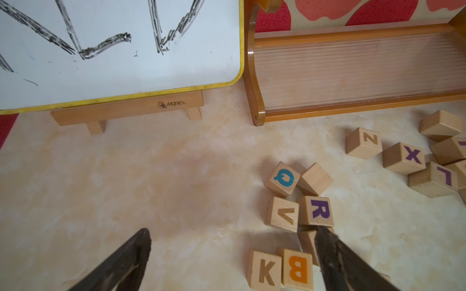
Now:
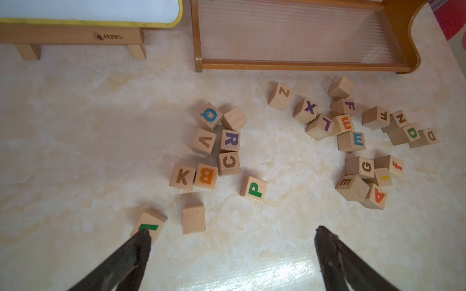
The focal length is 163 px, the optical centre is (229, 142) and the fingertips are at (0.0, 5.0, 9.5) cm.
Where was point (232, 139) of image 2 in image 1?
[320, 209]
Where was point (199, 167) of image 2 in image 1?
[286, 255]
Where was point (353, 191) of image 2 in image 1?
out of view
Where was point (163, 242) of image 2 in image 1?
out of view
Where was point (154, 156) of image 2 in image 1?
[219, 235]
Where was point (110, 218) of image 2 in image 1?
out of view
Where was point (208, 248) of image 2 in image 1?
out of view
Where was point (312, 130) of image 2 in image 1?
[424, 185]
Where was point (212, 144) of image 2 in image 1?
[296, 218]
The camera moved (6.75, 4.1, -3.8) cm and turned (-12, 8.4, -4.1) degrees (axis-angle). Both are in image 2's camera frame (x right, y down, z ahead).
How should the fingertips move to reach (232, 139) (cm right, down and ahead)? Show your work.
In image 1: (320, 209)
Lens distortion: small
Corrected for the turn = (320, 209) rotated by (12, -8.4, 4.1) degrees = (283, 174)
Shift in x = 283 − 232 = 51 px
Pixels from centre = 283 − 229 = 54 px
Depth = (focal length × move right − pixels from centre × move ahead) / shift = (163 × 6.75 − 54 × (-3.8)) / 51 = (1100.25 − (-205.2)) / 51 = 1305.45 / 51 = 25.6 cm
Right of the camera ≈ 0.3 cm
Down from the camera ≈ -0.5 cm
From the fingertips = (right, down, depth) − fingertips = (0.3, -0.5, 25.6) − (0.0, 5.0, 9.5) = (0.3, -5.5, 16.1) cm
Between the fingers? no
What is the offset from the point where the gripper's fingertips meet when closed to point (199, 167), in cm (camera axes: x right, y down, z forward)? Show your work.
In image 1: (286, 255)
Lens distortion: small
Corrected for the turn = (286, 255) rotated by (12, -8.4, 4.1) degrees = (250, 210)
Shift in x = 250 − 199 = 51 px
Pixels from centre = 250 − 229 = 21 px
Depth = (focal length × move right − pixels from centre × move ahead) / shift = (163 × 6.75 − 21 × (-3.8)) / 51 = (1100.25 − (-79.8)) / 51 = 1180.05 / 51 = 23.1 cm
Right of the camera ≈ -4.2 cm
Down from the camera ≈ 3.3 cm
From the fingertips = (right, down, depth) − fingertips = (-4.2, 3.3, 23.1) − (0.0, 5.0, 9.5) = (-4.2, -1.7, 13.6) cm
Between the fingers? no
